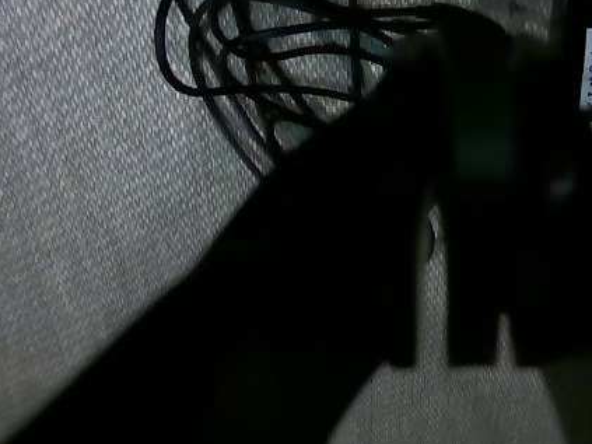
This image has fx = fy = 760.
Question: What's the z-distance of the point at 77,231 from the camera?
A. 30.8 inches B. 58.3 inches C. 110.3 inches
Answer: A

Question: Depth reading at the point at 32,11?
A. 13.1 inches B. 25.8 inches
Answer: B

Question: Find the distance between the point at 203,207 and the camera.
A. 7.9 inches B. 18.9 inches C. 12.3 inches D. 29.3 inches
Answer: D

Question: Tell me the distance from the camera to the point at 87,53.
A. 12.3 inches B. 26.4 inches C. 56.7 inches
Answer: B

